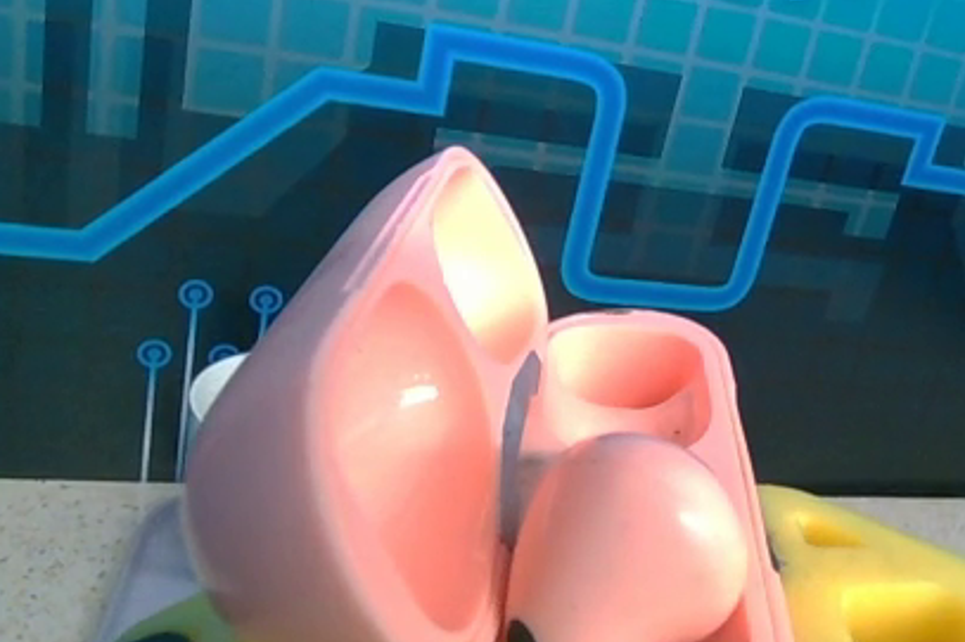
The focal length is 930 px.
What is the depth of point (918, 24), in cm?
56.9
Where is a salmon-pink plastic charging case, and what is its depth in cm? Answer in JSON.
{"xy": [342, 465], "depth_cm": 5.5}
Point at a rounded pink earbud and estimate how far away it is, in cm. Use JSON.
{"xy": [627, 572], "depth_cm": 5.7}
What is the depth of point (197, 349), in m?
0.520
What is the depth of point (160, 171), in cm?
47.8
